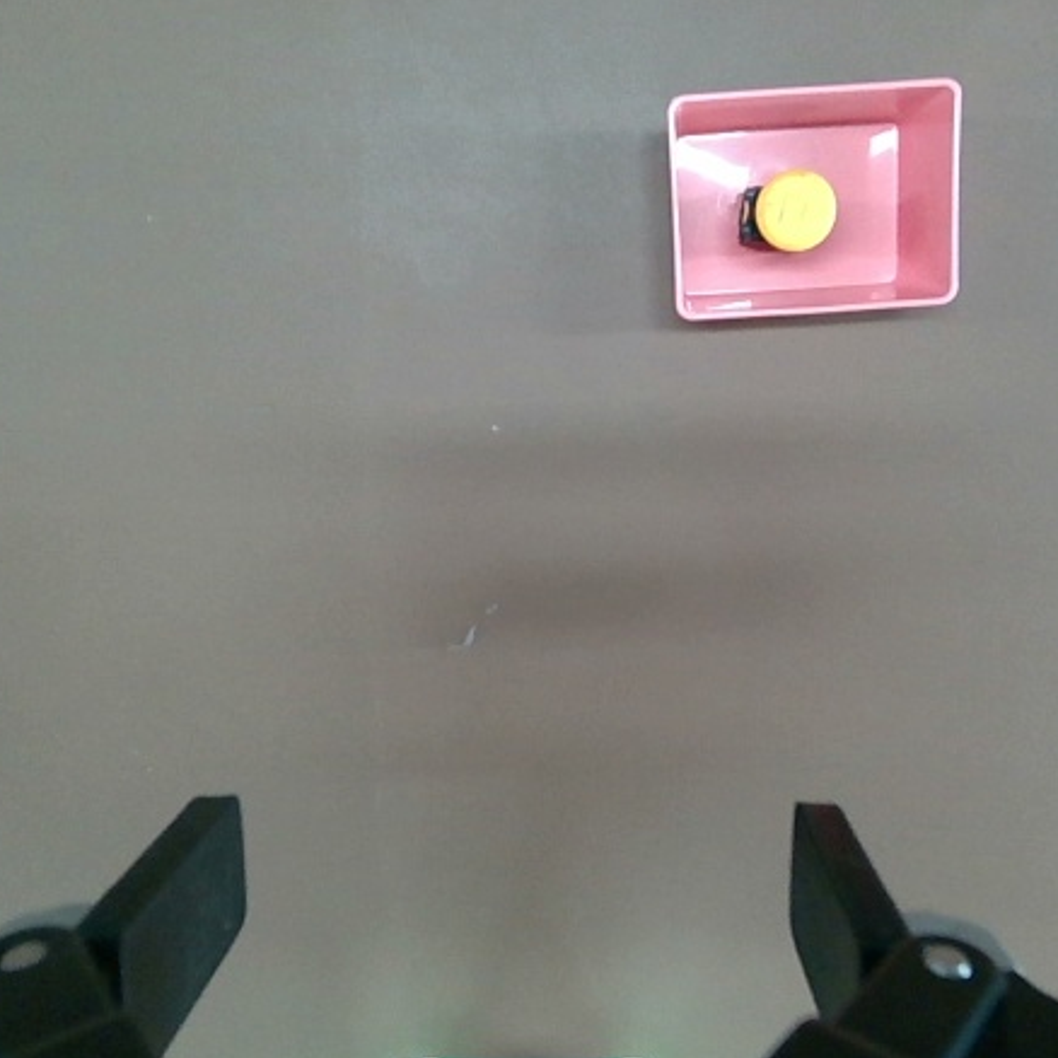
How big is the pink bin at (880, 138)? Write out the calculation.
Real size ≈ 15.2 cm
Opposite edges: (673, 209), (957, 191)
Size in pixels = √((957 - 673)² + (209 - 191)²) = 285 px
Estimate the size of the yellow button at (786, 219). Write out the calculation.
Real size ≈ 3.9 cm
Opposite edges: (766, 240), (825, 182)
Size in pixels = √((825 - 766)² + (240 - 182)²) = 83 px
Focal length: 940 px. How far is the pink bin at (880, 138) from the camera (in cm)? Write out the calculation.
Depth = focal length · real size / size in pixels = 940 · 15.2 / 285 = 50.1 cm
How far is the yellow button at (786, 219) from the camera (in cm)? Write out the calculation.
Depth = focal length · real size / size in pixels = 940 · 3.9 / 83 = 44.2 cm
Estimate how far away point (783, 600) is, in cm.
58.4
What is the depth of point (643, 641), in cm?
58.9
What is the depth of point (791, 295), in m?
0.54
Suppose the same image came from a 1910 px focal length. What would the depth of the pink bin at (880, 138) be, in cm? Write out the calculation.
Depth = focal length · real size / size in pixels = 1910 · 15.2 / 285 = 101.9 cm
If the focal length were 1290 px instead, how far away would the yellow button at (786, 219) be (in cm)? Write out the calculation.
Depth = focal length · real size / size in pixels = 1290 · 3.9 / 83 = 60.6 cm
